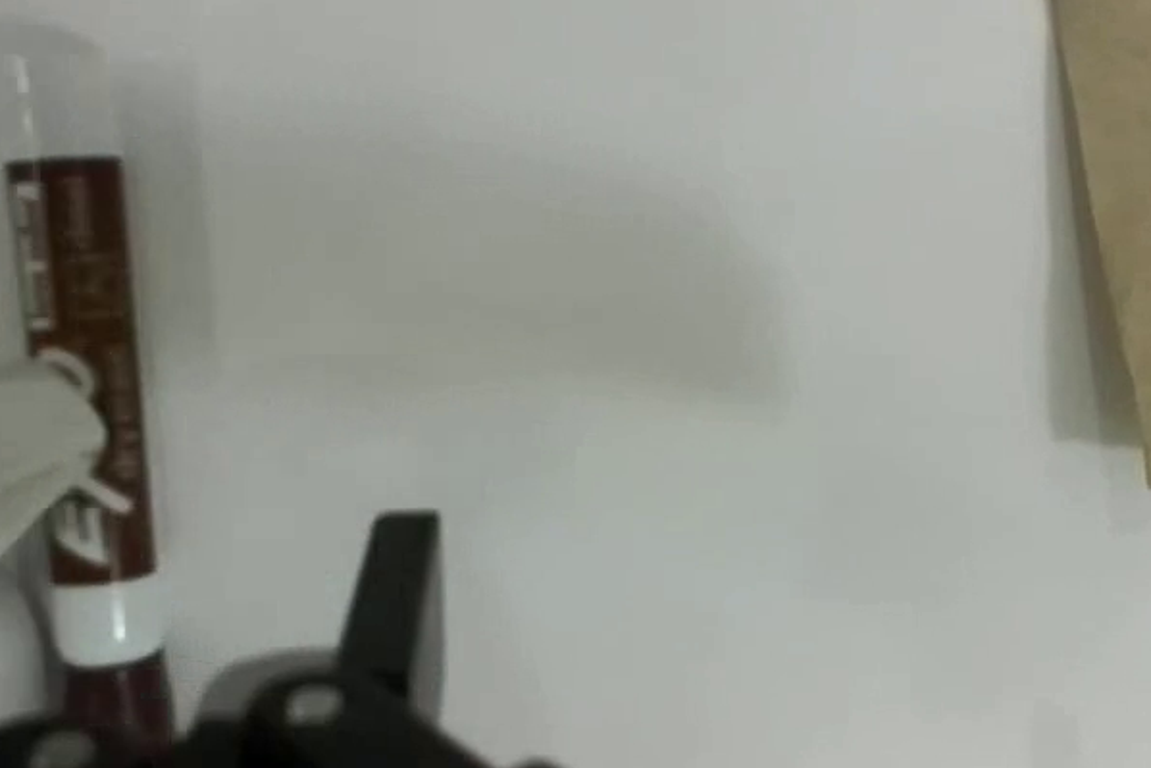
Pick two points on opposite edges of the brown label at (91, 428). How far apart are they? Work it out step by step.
True size ≈ 6.5 cm
Opposite edges: (63, 158), (108, 582)
Apparent size = √((108 - 63)² + (582 - 158)²) = 426 px
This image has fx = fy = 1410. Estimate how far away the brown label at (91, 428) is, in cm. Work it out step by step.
Distance = focal length · true size / apparent size = 1410 · 6.5 / 426 = 21.5 cm
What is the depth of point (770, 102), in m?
0.21
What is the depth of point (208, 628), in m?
0.23
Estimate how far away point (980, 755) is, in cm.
21.9
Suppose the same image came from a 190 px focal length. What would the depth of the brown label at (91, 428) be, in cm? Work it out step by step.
Distance = focal length · true size / apparent size = 190 · 6.5 / 426 = 2.9 cm
